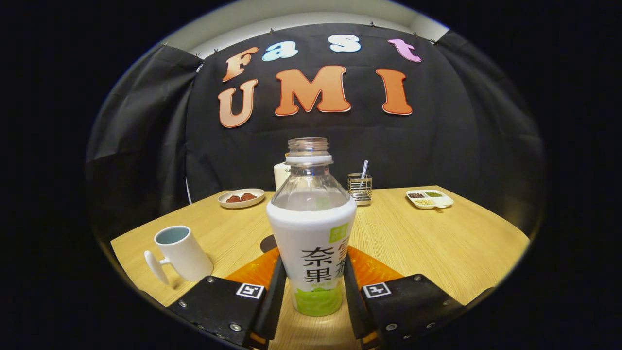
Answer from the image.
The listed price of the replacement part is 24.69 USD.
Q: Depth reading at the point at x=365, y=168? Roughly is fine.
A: about 0.52 meters
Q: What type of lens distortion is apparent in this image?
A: Circular fisheye distortion
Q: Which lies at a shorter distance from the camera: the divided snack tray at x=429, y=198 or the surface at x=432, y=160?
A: the divided snack tray at x=429, y=198
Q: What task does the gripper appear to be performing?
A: The gripper appears to be grasping or handling a bottle.
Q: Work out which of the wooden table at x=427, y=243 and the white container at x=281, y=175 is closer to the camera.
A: the wooden table
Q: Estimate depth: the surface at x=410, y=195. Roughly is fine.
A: about 0.46 meters
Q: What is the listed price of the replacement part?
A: 24.69 USD
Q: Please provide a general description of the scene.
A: A wooden table stands before a black fabric backdrop decorated with colourful letters. Various items rest on the table, including a mug, a plate of food and a divided tray. In the foreground, a bottle with a white and green label stands between the fingers of a gripper.
